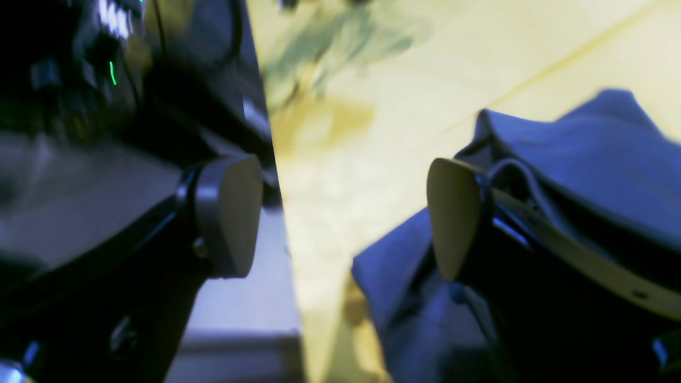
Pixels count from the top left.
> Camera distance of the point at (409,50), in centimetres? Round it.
30
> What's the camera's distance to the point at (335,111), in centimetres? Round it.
31
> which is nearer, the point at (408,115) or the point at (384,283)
point at (384,283)
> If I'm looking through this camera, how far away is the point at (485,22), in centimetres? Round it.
27
